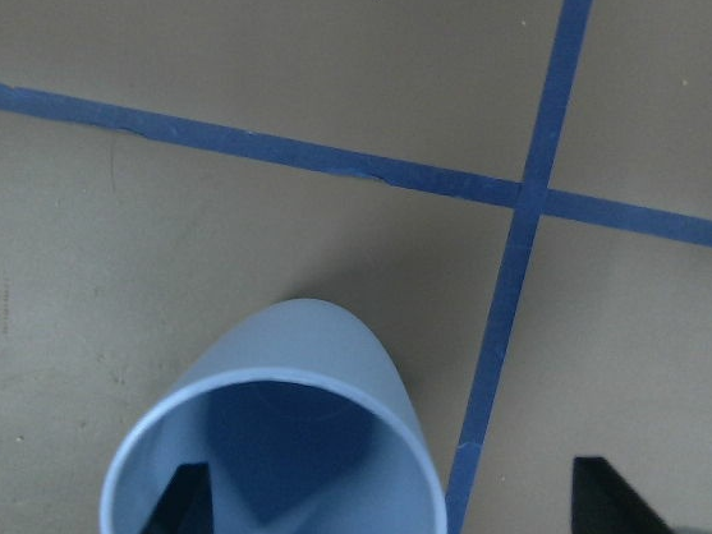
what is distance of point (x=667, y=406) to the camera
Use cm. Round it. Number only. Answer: 24
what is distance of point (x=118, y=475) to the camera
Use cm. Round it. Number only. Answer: 14
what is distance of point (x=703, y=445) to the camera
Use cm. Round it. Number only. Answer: 24
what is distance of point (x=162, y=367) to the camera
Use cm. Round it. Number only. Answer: 24
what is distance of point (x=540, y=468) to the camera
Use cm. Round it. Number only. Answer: 25
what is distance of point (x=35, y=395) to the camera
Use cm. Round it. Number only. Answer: 24
